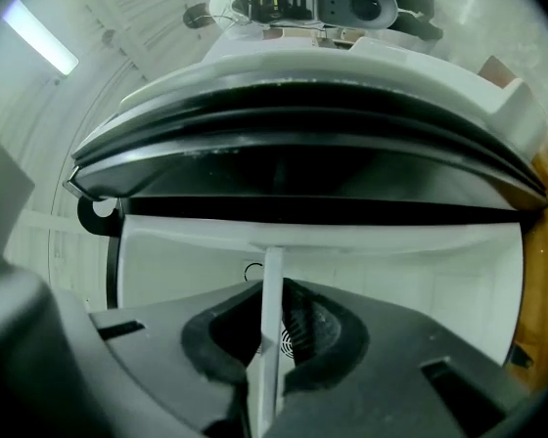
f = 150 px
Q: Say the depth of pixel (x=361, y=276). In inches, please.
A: 10.1 in.
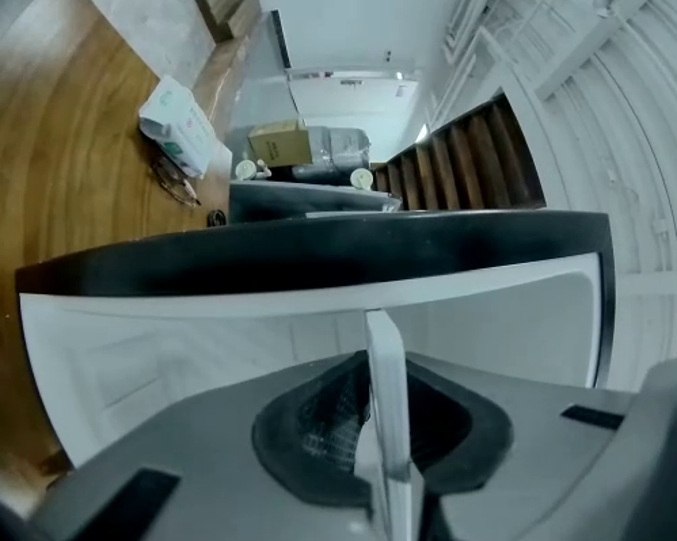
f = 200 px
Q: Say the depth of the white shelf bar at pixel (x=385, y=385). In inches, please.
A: 2.7 in.
